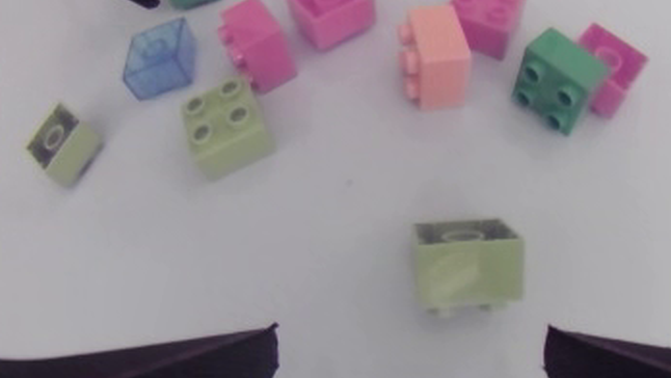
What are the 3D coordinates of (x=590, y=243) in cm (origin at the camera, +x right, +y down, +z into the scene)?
(9.5, 2.0, 14.3)

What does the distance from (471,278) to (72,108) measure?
0.771ft

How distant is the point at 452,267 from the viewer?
116mm

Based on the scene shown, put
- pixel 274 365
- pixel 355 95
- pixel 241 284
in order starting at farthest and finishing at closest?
pixel 355 95 → pixel 241 284 → pixel 274 365

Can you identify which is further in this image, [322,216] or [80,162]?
[80,162]

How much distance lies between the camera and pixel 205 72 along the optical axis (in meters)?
0.212

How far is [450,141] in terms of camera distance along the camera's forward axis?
171 mm

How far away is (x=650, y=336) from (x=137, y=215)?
21.5 centimetres

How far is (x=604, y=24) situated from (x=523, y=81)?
83 mm

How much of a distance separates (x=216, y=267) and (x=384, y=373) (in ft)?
0.245

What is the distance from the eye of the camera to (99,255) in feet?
0.581

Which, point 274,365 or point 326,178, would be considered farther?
point 326,178

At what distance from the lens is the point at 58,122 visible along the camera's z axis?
19.1cm

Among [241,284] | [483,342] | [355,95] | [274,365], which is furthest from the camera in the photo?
[355,95]

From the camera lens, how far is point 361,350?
0.142 metres

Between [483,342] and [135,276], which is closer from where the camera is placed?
[483,342]

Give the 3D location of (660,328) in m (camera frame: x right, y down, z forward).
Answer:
(0.118, 0.051, 0.123)

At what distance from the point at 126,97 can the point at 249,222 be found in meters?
0.113

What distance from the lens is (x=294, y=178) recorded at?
17.5cm

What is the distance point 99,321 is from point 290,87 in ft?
0.437

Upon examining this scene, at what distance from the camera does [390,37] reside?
202 millimetres

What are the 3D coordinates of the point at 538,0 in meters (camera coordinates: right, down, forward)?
(0.104, -0.104, 0.202)

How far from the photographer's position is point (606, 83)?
150mm
